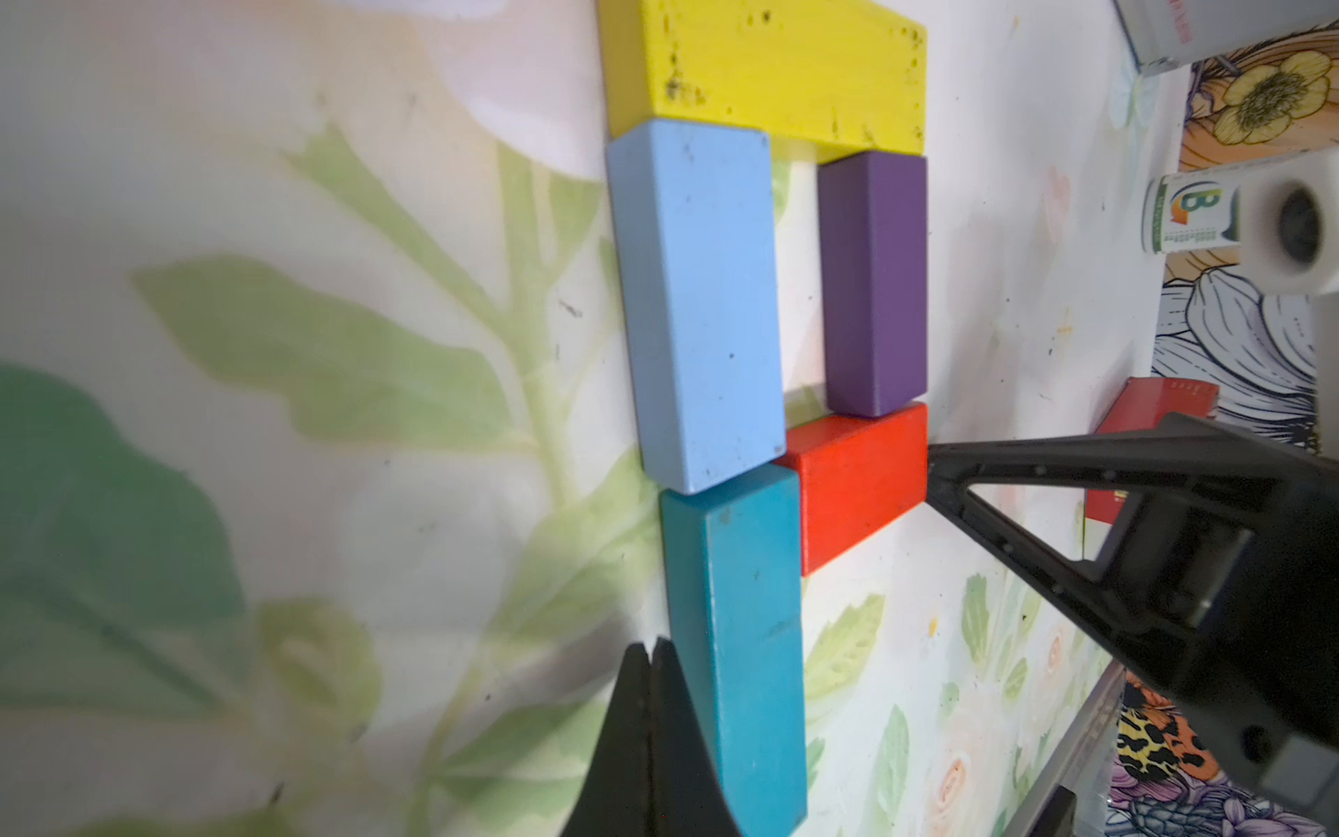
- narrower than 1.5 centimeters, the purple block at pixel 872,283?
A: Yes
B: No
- B
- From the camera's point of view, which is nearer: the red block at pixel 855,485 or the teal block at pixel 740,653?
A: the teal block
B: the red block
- A
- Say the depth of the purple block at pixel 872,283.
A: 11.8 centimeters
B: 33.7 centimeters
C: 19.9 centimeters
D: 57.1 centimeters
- A
